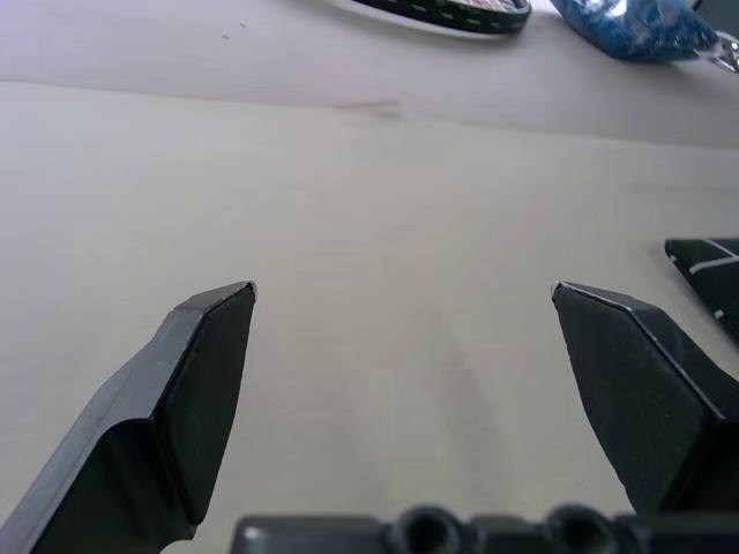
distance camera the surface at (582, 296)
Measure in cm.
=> 9.3 cm
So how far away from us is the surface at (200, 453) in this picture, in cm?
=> 7.0 cm
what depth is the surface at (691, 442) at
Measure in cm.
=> 6.2 cm
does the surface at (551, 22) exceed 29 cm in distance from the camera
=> yes
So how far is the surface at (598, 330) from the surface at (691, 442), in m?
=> 0.027 m
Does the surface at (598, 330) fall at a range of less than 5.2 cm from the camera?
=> no
